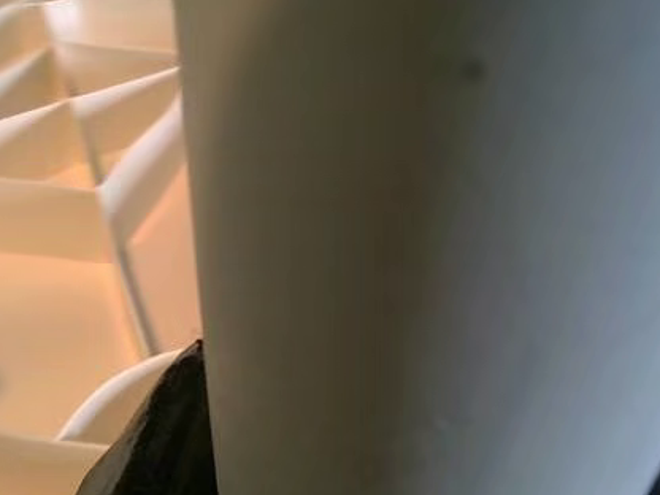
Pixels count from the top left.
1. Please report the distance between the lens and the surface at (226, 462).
0.058 m.
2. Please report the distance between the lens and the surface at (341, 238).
0.048 m.
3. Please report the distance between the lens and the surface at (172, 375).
0.070 m.
